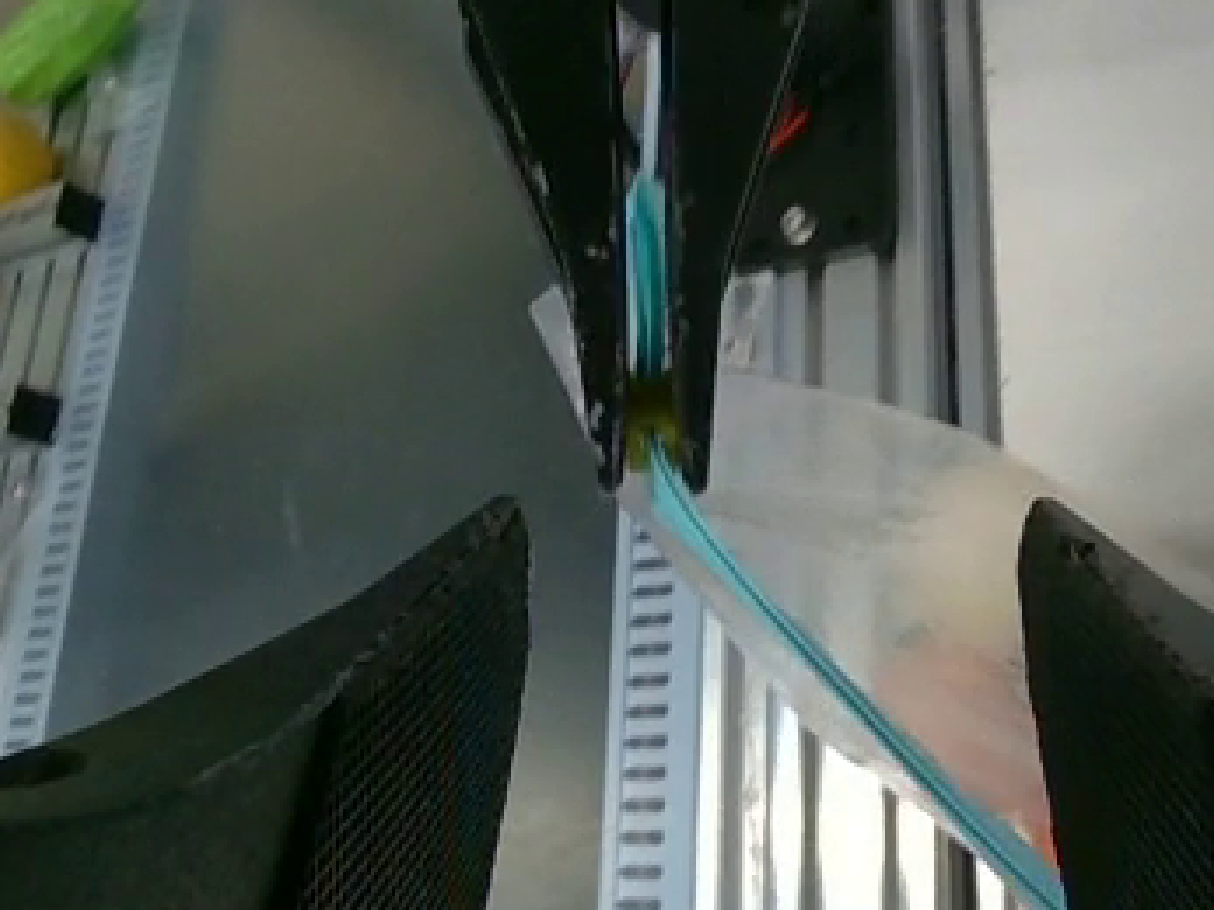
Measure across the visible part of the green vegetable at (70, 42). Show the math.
Physical span ~ 4.8 cm
Edge pixels: (31, 3), (95, 67)
Apparent span = sqrt((95 - 31)**2 + (67 - 3)**2) = 91 px
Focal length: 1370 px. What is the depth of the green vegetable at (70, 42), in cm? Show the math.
Distance = focal length * physical span / apparent span = 1370 * 4.8 / 91 = 72.3 cm
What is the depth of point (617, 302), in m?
0.20
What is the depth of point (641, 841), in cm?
47.2
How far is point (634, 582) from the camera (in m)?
0.51
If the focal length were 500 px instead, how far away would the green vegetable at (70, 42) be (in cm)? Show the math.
Distance = focal length * physical span / apparent span = 500 * 4.8 / 91 = 26.4 cm
